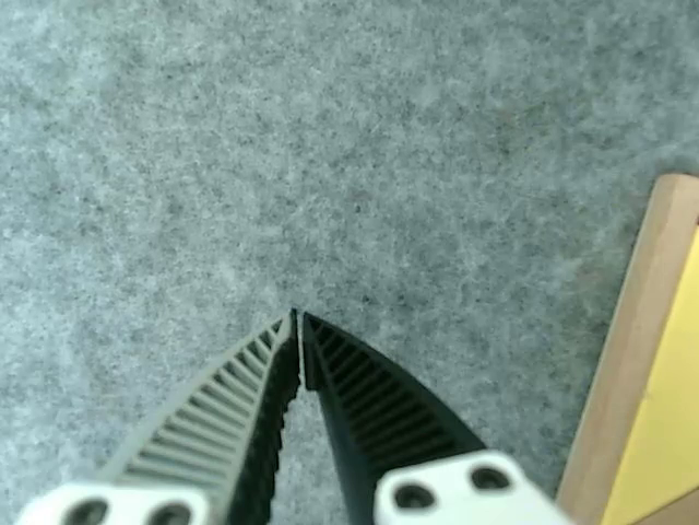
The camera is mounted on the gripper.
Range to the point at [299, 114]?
Approx. 14.5 centimeters
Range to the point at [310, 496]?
Approx. 15.3 centimeters
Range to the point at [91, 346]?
Approx. 14.9 centimeters
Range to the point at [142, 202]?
Approx. 14.6 centimeters
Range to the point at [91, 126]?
Approx. 14.4 centimeters
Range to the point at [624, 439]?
Approx. 14.4 centimeters
